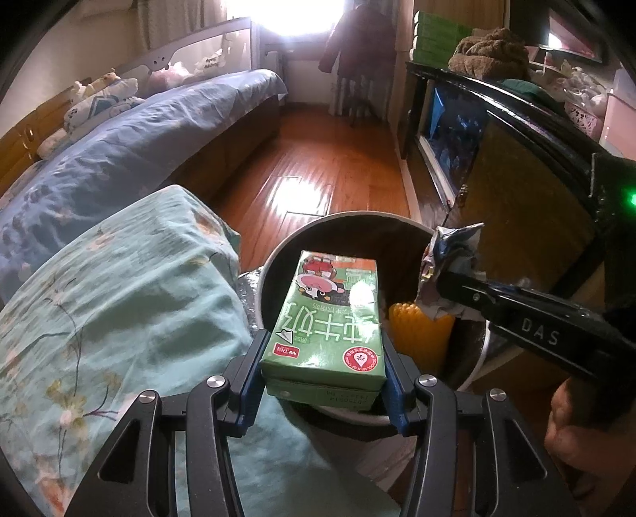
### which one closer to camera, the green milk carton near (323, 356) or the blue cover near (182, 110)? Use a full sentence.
Between the green milk carton near (323, 356) and the blue cover near (182, 110), the one that comes first in depth is the green milk carton.

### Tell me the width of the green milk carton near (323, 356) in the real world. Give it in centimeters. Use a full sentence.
Edge to edge, the green milk carton near (323, 356) spans 4.5 centimeters.

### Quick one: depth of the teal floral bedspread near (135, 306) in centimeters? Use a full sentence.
The distance from the camera to the teal floral bedspread is 14.8 centimeters.

